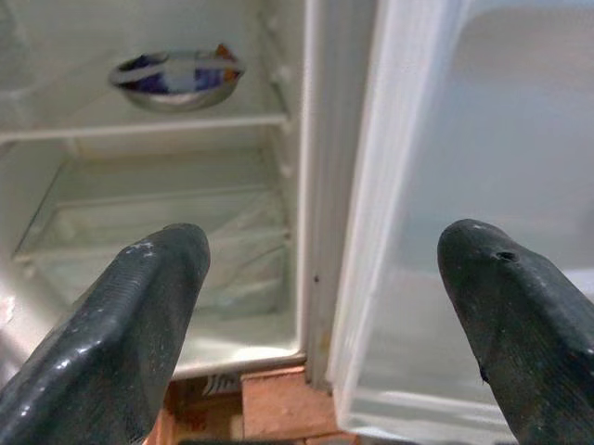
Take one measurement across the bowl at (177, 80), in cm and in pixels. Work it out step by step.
Actual size ≈ 15.0 cm
Opposite edges: (118, 89), (243, 72)
Apparent size = √((243 - 118)² + (89 - 72)²) = 126 px
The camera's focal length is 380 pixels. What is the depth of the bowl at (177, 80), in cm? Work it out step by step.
Depth = focal length × actual size / apparent size = 380 × 15.0 / 126 = 45.2 cm
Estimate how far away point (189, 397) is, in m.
0.858
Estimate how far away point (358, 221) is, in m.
0.315
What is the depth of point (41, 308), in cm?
56.1
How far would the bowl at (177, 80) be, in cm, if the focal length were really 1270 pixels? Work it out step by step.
Depth = focal length × actual size / apparent size = 1270 × 15.0 / 126 = 151.2 cm
